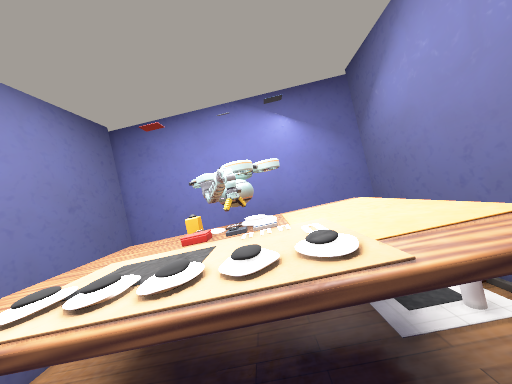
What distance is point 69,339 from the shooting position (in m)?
0.386

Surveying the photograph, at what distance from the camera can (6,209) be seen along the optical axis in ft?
4.733

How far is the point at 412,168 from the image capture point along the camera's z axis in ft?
5.877

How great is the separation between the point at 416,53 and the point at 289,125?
1.422 metres

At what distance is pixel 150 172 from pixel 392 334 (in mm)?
3019

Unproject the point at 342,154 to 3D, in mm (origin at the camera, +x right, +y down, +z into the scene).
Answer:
(1187, -515, 2648)

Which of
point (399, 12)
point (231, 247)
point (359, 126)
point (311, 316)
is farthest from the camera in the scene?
point (359, 126)

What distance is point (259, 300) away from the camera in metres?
0.372

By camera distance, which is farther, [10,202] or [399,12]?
[399,12]

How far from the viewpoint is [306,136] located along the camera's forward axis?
2.668m

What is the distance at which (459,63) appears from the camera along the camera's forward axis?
48.43 inches

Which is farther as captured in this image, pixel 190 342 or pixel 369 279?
pixel 190 342

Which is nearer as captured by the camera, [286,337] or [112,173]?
[286,337]

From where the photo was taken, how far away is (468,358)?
2.912 feet

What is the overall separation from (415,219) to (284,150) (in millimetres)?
2161

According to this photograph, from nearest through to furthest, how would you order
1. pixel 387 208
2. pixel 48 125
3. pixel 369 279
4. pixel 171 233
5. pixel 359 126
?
1. pixel 369 279
2. pixel 387 208
3. pixel 48 125
4. pixel 359 126
5. pixel 171 233

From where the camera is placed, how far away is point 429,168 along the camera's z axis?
161.4cm

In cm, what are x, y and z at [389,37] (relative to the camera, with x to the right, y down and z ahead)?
(119.0, -137.8, 172.0)

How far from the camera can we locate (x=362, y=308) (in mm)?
1363

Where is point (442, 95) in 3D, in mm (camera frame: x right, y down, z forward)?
(1332, -689, 1378)

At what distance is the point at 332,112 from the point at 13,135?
3290 mm

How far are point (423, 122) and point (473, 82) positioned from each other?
0.410 meters

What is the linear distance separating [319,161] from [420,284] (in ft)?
8.024
